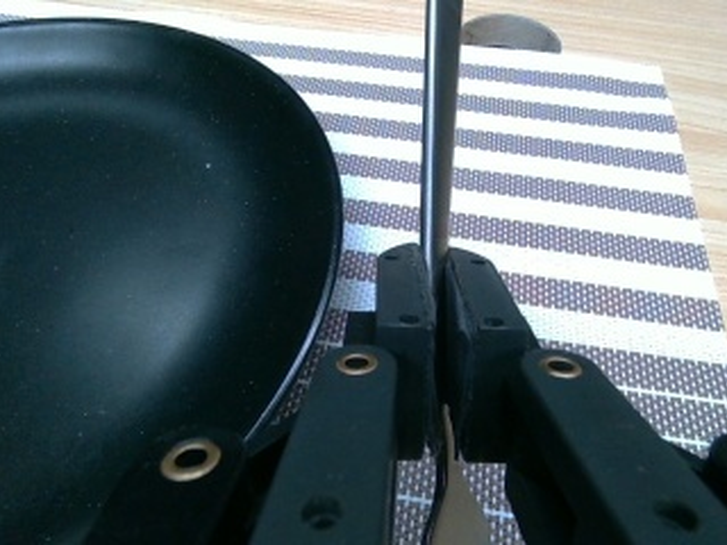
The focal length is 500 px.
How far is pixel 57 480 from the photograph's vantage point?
0.12 metres

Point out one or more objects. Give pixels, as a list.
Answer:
- spoon handle (437, 126)

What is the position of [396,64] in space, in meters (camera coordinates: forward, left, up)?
(0.222, -0.015, 0.094)

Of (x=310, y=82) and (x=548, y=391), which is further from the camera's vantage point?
(x=310, y=82)

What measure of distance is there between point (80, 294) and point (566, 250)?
6.02 inches

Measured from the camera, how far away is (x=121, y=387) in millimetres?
132

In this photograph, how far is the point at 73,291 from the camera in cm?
14.9

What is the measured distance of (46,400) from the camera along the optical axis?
5.15 inches

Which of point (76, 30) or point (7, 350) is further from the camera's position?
point (76, 30)

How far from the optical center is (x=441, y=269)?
3.94 inches

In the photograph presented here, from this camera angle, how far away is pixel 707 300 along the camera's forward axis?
0.495 ft

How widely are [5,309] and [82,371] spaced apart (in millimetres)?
34

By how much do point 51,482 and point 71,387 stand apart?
0.02 meters

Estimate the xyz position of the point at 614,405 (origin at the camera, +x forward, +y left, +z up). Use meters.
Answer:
(0.062, -0.033, -0.017)

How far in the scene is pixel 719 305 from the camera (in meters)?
0.15

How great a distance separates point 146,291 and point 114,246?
0.02 m

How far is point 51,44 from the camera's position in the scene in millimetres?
194

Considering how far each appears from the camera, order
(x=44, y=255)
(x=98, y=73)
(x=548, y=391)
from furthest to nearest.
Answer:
(x=98, y=73), (x=44, y=255), (x=548, y=391)
